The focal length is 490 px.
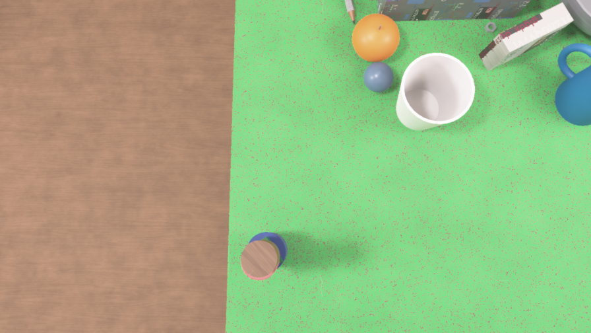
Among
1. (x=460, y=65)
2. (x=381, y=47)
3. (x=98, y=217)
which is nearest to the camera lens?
(x=460, y=65)

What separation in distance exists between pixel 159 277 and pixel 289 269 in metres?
0.843

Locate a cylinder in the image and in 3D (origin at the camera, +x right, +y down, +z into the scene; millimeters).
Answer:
[260, 258], at (-30, 78, 413)

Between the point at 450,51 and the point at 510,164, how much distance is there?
17.5 cm

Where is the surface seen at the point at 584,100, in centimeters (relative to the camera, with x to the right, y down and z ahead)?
(35.6, -8.1, 59.8)

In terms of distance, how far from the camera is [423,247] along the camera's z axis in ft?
2.077

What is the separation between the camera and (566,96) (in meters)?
0.632

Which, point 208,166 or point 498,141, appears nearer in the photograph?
point 498,141

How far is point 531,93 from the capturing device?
66.1 centimetres

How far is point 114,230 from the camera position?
138.4 centimetres

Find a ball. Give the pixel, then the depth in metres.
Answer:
(378,76), 0.625 metres

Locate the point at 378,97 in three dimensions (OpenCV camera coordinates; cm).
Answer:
(11.3, -9.4, 66.2)

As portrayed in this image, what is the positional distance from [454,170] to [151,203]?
0.979m

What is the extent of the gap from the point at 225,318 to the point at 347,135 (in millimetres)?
875

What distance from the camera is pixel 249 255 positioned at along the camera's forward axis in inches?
16.26

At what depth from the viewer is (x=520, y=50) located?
62.8 cm

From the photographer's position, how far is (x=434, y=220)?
0.638m

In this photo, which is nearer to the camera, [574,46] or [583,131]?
[574,46]

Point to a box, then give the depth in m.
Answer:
(525, 36), 0.598 m

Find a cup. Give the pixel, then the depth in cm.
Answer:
[434,92], 65.0 cm

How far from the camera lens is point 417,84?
0.644m
